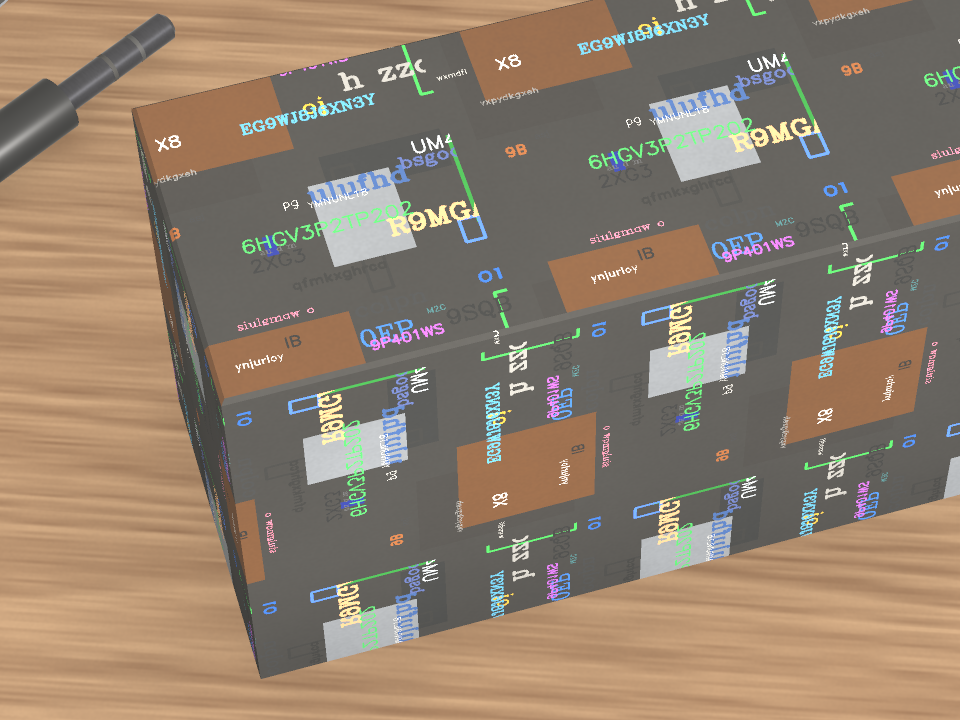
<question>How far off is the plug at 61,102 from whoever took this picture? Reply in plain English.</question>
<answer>Close to 26.6 inches.</answer>
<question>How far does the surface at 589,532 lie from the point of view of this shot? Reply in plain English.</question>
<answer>About 23.6 inches from the camera.</answer>
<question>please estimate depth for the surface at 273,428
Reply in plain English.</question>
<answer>Roughly 21.4 inches.</answer>
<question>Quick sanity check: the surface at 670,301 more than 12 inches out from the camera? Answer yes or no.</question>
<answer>Yes</answer>
